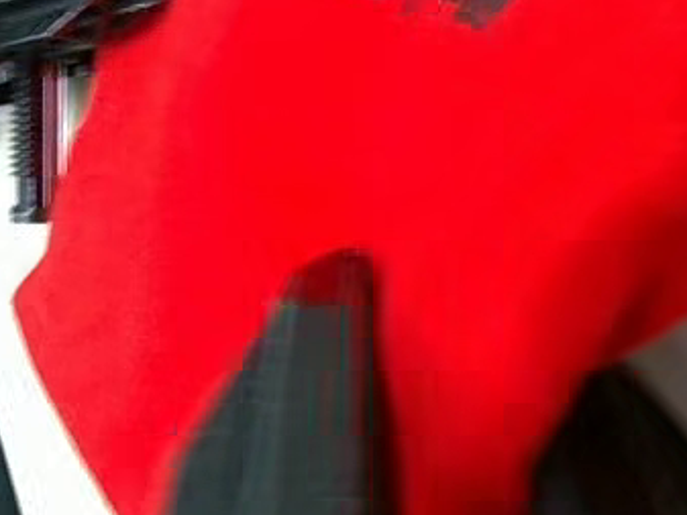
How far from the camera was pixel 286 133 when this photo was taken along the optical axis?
0.12 meters

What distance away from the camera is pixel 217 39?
143 millimetres

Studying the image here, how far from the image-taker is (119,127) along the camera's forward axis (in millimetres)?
182

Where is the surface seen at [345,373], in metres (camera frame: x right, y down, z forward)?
(0.000, 0.009, 0.065)

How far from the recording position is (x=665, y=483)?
0.203ft

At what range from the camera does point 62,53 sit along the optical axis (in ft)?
0.71

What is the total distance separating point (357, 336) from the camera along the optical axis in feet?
0.22

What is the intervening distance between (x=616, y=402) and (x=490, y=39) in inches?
1.63

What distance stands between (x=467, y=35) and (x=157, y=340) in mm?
79

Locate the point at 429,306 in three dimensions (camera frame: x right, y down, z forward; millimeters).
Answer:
(8, 4, 71)

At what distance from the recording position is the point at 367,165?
0.330 feet

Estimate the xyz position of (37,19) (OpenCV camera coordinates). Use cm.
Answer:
(-7.8, -6.1, 20.2)

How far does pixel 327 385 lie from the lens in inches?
2.52

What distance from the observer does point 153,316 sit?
14.4cm
